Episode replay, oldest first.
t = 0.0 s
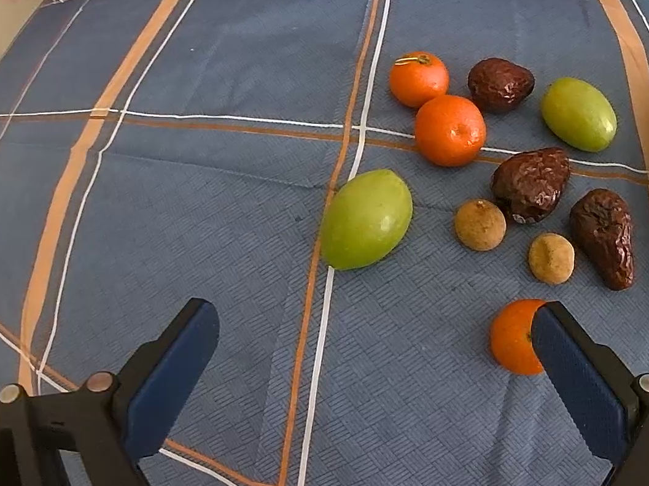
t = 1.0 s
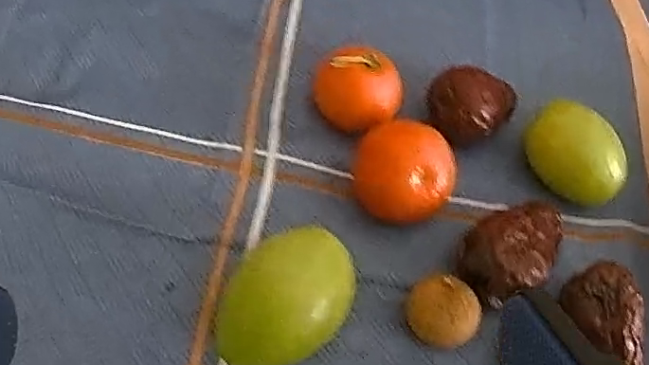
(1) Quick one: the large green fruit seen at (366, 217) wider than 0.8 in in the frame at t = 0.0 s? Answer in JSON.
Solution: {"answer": true}
